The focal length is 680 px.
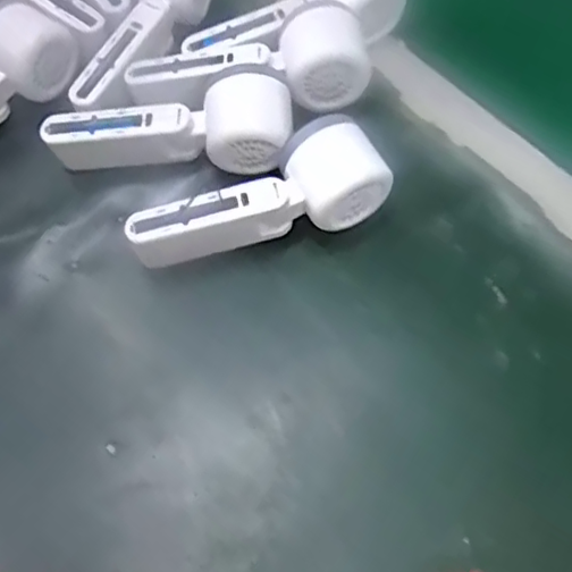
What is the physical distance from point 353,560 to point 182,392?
137 millimetres

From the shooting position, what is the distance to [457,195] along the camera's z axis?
0.462m

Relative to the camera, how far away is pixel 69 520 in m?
0.380

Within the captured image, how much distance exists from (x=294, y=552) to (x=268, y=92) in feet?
0.896

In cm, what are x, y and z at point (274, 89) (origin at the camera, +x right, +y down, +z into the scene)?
(-0.8, -12.5, 43.0)

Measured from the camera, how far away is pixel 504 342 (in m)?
0.414

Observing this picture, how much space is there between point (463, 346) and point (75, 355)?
9.39 inches

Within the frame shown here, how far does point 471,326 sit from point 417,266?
0.052 m

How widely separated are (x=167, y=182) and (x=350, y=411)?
202mm

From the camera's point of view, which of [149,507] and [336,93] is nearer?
[149,507]

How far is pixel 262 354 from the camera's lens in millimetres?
415

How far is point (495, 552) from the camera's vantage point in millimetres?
364

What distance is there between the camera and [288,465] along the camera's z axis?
37.9 cm

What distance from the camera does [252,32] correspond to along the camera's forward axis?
47.5 centimetres

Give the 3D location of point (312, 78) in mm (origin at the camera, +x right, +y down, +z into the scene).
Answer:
(18, -140, 459)

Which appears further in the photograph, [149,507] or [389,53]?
[389,53]

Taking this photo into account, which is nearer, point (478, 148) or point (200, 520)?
point (200, 520)

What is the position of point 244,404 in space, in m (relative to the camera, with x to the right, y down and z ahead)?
(-0.025, 0.071, 0.401)

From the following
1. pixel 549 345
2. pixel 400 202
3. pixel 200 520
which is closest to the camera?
pixel 200 520

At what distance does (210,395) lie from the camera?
1.329 feet

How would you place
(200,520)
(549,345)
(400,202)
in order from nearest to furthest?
(200,520) → (549,345) → (400,202)

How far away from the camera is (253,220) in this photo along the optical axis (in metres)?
0.420

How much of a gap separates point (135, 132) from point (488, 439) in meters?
0.287
